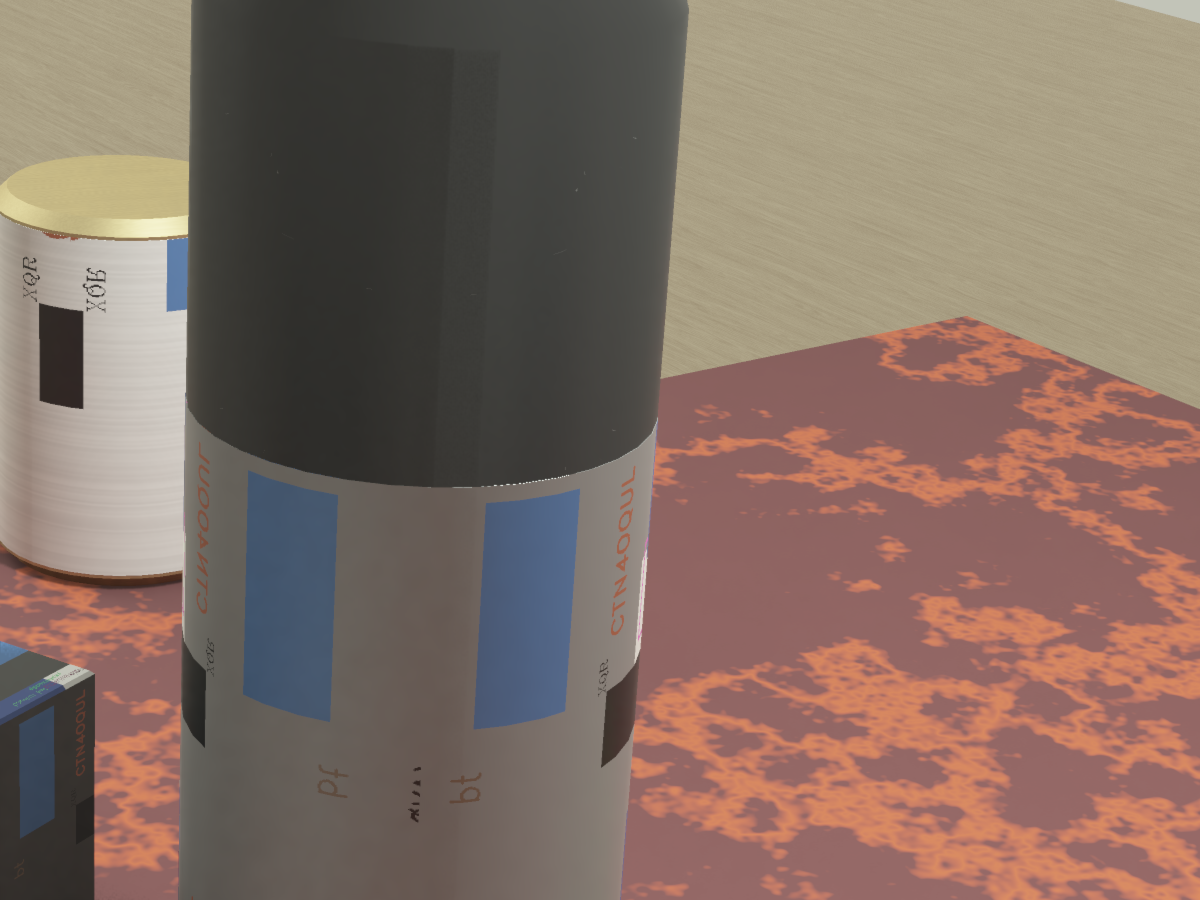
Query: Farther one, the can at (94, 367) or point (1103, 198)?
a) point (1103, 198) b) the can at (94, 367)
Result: a)
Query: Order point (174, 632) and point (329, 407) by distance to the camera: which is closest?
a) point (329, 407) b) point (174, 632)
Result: a)
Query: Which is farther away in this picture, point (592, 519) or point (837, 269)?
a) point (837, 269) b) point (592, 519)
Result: a)
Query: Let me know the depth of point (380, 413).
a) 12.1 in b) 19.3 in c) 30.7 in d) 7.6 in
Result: b)
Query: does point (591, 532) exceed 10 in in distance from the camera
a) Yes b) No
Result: a)
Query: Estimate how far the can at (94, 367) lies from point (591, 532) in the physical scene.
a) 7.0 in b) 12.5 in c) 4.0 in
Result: b)
